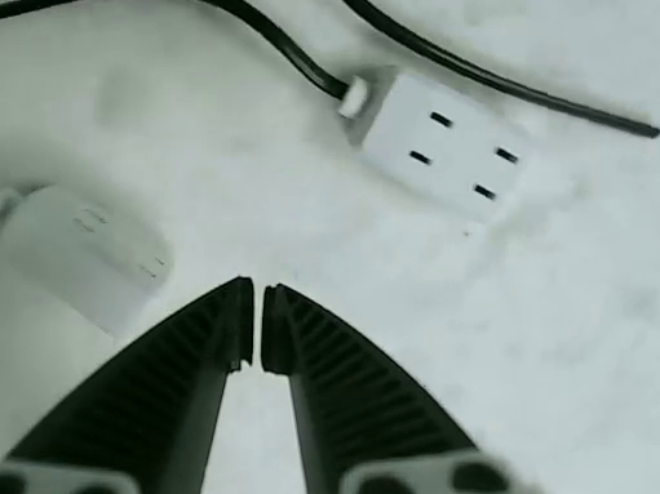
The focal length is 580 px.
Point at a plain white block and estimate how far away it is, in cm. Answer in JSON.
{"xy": [78, 243], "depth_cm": 16.9}
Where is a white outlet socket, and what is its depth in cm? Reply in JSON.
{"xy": [439, 145], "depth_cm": 16.9}
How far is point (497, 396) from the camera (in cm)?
21.8
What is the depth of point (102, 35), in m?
0.175
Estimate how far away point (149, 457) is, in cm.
8.3
